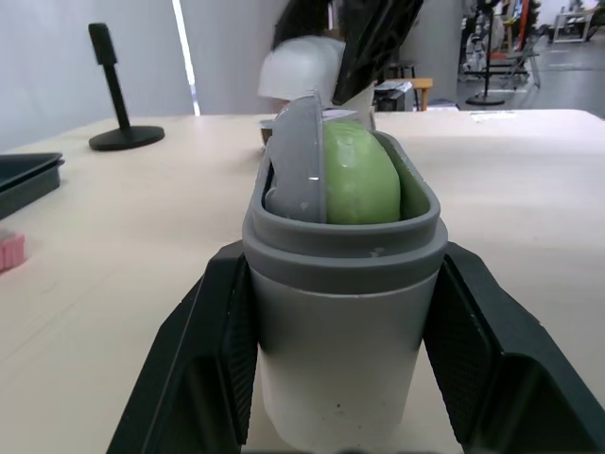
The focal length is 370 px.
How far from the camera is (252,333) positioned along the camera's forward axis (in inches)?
3.15

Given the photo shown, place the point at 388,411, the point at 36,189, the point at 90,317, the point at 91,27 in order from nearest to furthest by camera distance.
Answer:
the point at 388,411
the point at 90,317
the point at 36,189
the point at 91,27

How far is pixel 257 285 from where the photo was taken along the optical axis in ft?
0.24

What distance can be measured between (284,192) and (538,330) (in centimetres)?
5.0

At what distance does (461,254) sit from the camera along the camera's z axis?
0.253 feet

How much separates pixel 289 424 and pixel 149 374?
4.7cm

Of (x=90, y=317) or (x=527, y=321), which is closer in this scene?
(x=527, y=321)

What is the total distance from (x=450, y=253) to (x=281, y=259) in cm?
3.7

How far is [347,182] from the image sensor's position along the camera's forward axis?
69mm

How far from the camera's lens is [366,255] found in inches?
2.52

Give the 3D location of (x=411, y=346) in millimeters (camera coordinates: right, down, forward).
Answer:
(23, 26, 79)

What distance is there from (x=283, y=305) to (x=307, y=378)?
0.02 meters

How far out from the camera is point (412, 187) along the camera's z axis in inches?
3.01

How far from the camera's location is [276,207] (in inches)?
2.84

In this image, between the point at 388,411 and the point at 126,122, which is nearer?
the point at 388,411

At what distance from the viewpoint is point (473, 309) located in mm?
65

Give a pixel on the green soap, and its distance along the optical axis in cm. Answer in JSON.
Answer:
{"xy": [359, 174], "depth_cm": 7.0}

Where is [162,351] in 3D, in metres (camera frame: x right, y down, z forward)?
(-0.024, 0.021, 0.061)
